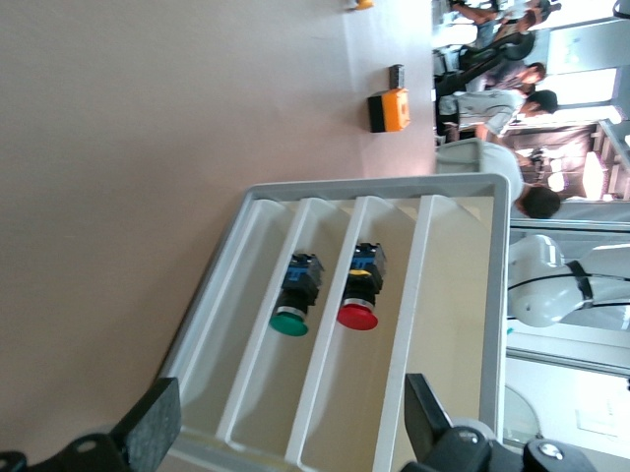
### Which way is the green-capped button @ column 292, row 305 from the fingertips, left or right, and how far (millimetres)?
left 14

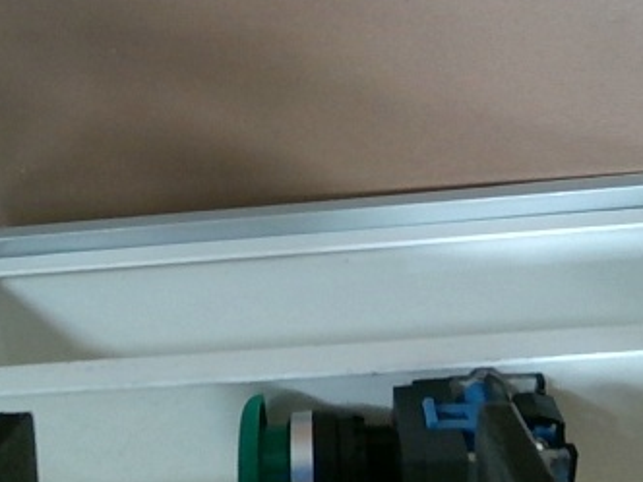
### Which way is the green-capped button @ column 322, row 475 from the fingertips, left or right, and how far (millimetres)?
right 14

